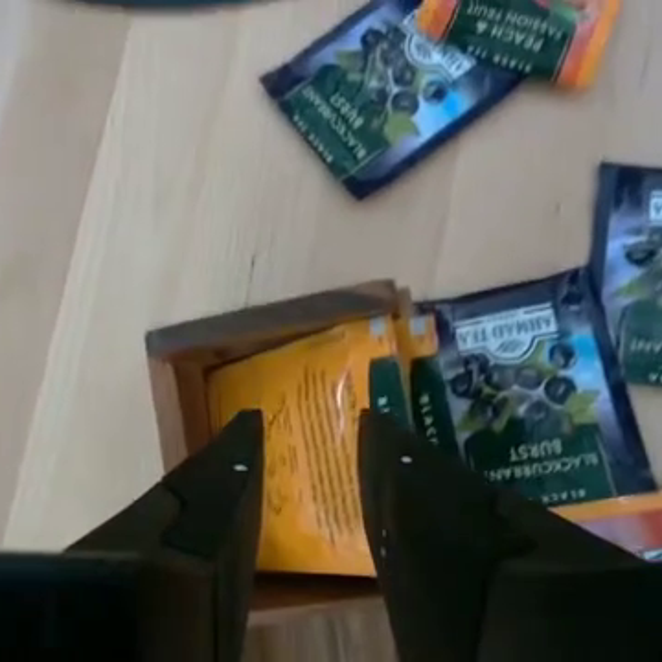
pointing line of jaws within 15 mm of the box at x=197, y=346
nope
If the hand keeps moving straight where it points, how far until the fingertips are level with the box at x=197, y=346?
Something like 5.6 cm.
